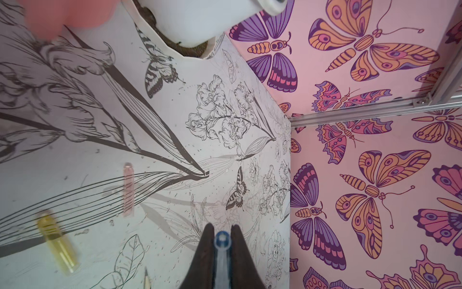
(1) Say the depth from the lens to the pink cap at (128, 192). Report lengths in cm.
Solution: About 17.7 cm.
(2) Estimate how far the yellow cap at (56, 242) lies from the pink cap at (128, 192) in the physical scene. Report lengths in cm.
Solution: Straight line: 6.1 cm.
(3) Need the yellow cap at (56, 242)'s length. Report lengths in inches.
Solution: I'd put the yellow cap at (56, 242) at 2.2 in.
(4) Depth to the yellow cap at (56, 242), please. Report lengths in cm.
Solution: 13.2 cm, roughly.
